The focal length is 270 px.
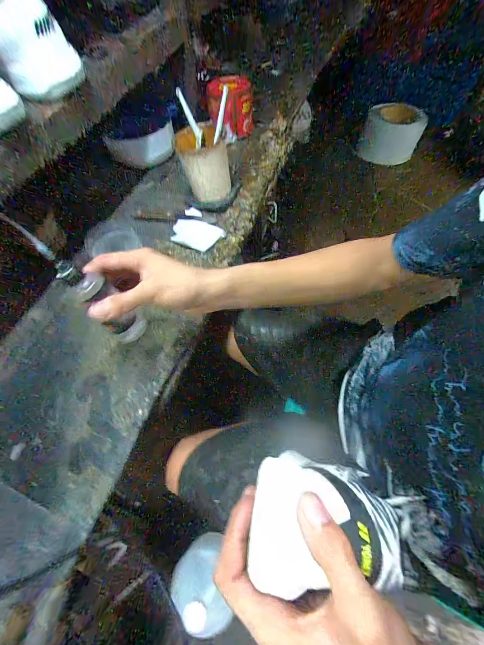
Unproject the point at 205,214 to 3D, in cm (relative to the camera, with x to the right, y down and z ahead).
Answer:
(-7.2, -21.0, 51.7)

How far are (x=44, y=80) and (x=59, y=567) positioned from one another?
2.001 feet

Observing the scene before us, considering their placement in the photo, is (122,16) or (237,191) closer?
(122,16)

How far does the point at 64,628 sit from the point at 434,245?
57.6 centimetres

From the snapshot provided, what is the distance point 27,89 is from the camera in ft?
1.148

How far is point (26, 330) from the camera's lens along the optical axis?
1.366 feet

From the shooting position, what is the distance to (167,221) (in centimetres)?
51.5

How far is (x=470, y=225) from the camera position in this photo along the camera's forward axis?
9.59 inches

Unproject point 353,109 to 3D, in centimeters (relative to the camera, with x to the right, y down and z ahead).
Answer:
(17.6, -33.4, 41.8)

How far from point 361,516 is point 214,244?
1.404ft

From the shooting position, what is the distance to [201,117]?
2.018 ft

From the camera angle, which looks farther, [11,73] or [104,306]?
[11,73]

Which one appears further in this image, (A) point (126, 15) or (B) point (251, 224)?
(B) point (251, 224)

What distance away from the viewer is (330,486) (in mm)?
202

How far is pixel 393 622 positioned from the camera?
14.5 cm

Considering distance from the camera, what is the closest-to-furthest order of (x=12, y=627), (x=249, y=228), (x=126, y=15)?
(x=12, y=627), (x=126, y=15), (x=249, y=228)

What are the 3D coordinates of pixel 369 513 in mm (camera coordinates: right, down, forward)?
(88, 132, 183)

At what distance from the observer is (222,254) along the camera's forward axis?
47.5 centimetres

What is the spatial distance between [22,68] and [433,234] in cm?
52.8

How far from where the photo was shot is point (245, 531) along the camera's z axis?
0.630ft

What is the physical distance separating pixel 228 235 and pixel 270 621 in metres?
0.476

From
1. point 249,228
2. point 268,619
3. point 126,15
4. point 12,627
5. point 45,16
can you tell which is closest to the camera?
point 268,619

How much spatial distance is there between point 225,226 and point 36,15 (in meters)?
0.329
